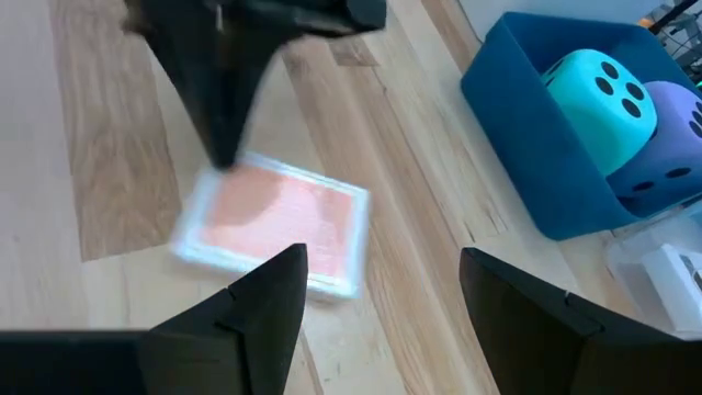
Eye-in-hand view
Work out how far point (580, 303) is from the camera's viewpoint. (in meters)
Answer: 0.069 m
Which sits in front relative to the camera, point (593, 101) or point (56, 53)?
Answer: point (56, 53)
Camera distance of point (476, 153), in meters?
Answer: 0.300 m
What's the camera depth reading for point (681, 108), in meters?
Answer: 0.290 m
